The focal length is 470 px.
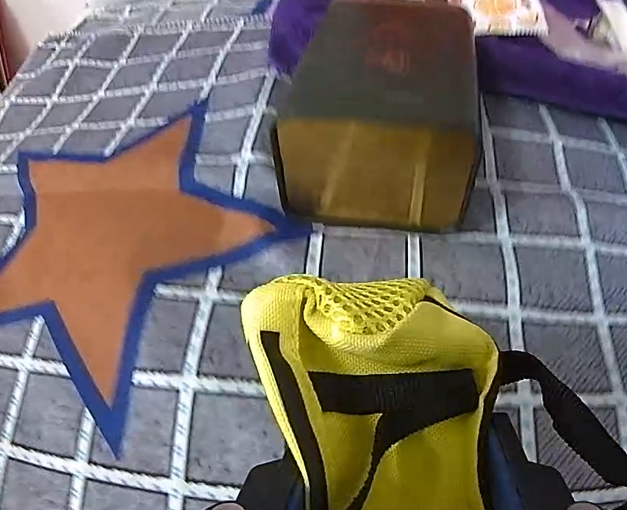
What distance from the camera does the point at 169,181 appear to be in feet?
0.768

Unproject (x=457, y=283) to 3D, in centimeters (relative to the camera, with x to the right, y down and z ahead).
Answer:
(6.0, 1.2, 19.1)

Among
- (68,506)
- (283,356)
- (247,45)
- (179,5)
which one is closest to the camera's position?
(283,356)

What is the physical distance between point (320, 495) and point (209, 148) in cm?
19.7

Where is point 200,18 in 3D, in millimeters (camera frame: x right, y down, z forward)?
(-99, -191, 345)

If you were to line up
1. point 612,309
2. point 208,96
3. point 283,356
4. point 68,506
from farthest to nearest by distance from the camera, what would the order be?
point 208,96 → point 612,309 → point 68,506 → point 283,356

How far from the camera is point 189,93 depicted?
11.12 inches

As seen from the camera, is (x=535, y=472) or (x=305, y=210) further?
(x=305, y=210)

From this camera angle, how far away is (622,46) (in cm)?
27.7

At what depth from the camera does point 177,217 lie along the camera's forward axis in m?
0.221

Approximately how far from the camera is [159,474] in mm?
152

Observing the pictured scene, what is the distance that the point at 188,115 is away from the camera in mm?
267

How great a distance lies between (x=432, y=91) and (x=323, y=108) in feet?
0.140

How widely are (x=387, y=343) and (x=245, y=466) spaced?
8.1 cm

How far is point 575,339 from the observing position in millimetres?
172

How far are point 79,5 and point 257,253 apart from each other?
606 millimetres

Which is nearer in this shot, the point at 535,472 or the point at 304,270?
the point at 535,472

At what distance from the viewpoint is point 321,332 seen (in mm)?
109

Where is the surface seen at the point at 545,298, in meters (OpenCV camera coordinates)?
(0.099, 0.018, 0.185)

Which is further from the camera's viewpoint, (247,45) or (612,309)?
(247,45)

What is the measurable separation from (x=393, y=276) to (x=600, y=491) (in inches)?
4.75

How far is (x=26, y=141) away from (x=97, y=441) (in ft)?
0.700

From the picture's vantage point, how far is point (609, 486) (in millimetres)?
134
